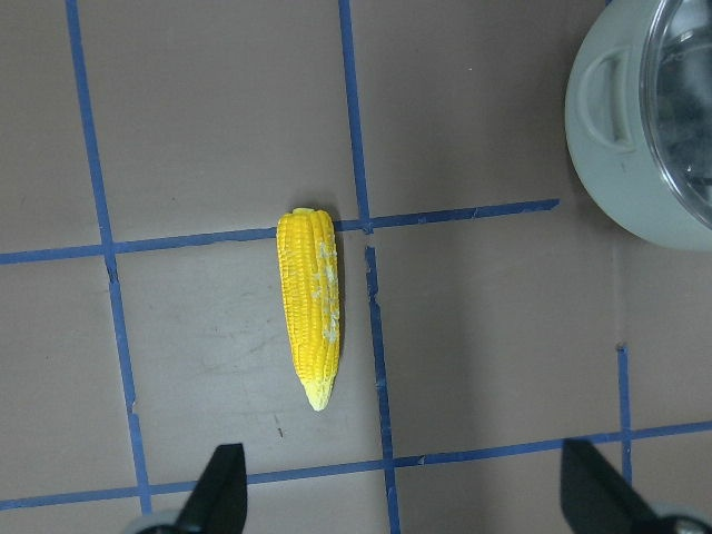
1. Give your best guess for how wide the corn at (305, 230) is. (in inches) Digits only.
1.9
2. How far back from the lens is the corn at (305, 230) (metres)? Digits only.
0.445
